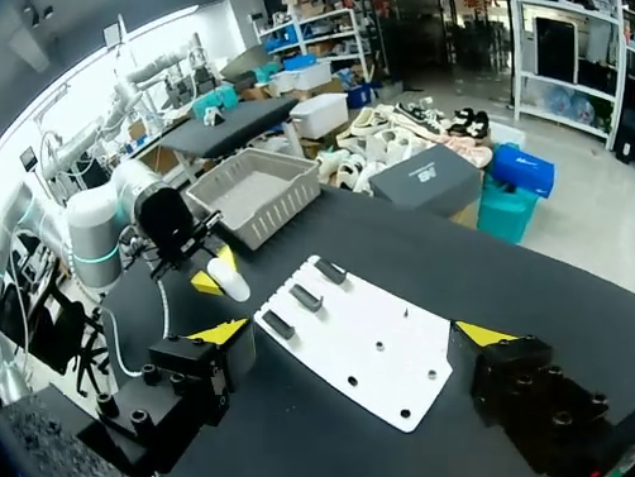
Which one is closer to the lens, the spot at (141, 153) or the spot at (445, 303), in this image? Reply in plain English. The nearer one is the spot at (445, 303).
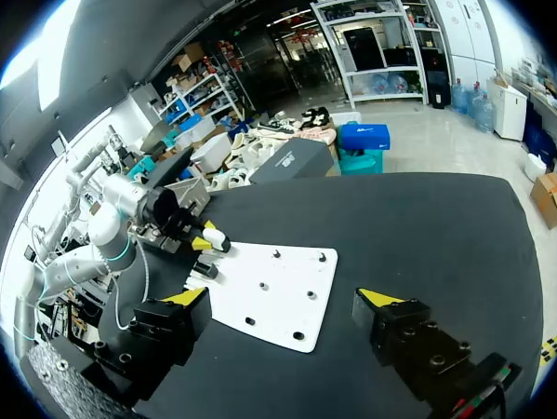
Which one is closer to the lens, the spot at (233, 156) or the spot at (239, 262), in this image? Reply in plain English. The nearer one is the spot at (239, 262).
